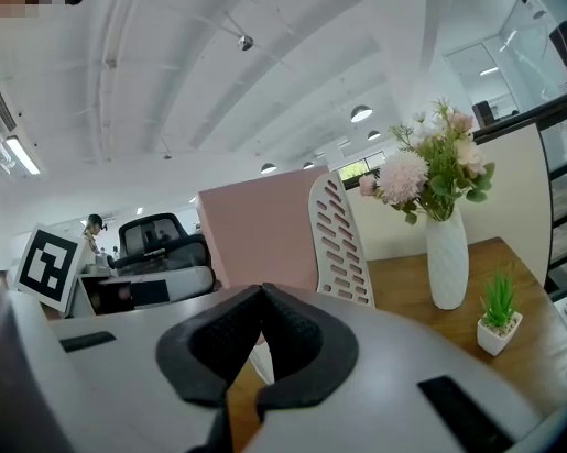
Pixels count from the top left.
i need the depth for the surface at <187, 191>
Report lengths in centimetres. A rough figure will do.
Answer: 412
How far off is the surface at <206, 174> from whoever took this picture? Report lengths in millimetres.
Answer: 4421
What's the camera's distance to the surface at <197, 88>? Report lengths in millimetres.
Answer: 2146
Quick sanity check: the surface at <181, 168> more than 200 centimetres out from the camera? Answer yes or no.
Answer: yes
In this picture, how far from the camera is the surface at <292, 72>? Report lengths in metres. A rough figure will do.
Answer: 2.51
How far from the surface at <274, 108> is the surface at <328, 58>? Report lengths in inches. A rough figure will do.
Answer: 68
